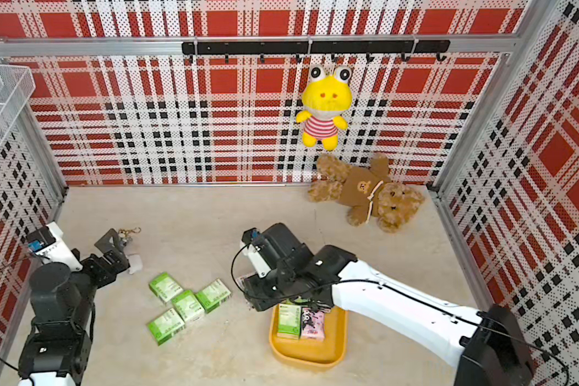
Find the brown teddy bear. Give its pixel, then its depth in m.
(369, 194), 1.113 m
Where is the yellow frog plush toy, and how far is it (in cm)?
(322, 120), 100.3 cm
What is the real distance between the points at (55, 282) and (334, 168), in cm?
83.6
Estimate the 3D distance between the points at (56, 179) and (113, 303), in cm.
46.7
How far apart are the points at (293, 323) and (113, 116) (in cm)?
71.6
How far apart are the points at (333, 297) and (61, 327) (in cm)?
39.3
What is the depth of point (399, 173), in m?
1.250
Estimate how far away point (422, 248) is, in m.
1.096
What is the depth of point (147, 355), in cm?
91.5
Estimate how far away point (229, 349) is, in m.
0.916
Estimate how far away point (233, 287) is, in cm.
101.4
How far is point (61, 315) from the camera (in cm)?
56.5
